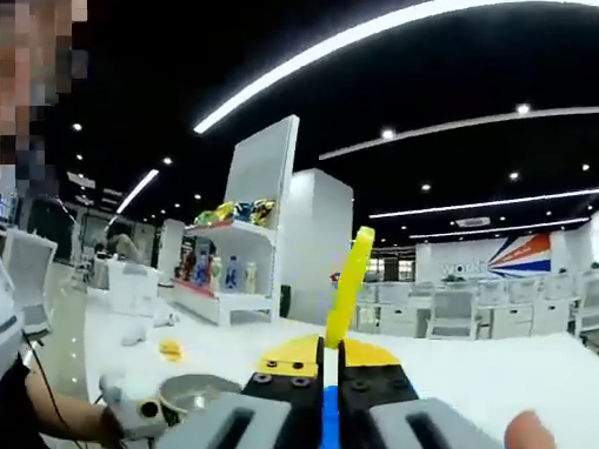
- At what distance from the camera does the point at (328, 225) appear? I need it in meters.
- 3.510 m
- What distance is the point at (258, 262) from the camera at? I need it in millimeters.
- 1457 mm
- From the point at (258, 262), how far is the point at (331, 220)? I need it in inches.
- 89.3 in
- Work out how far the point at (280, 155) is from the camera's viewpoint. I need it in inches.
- 61.9 in
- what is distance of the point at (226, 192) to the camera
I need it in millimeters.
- 1972 mm
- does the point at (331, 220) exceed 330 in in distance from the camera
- Nope
